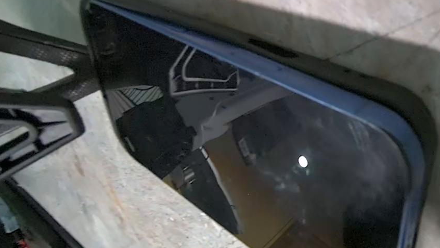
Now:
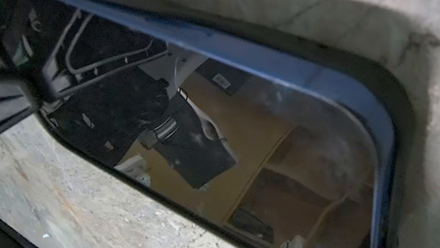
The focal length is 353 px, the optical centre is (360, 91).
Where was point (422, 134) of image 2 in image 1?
out of view
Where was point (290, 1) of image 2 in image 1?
[352, 35]
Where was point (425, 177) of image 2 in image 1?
out of view
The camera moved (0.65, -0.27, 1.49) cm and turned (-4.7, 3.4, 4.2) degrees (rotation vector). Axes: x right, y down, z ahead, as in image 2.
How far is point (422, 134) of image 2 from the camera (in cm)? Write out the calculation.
In image 1: out of view, so can't triangulate
Estimated depth ≈ 7.8 cm
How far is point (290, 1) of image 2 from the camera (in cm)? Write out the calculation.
In image 1: (352, 35)
Lens distortion: small, but non-square pixels can throw off triangulation
Estimated depth ≈ 7.8 cm
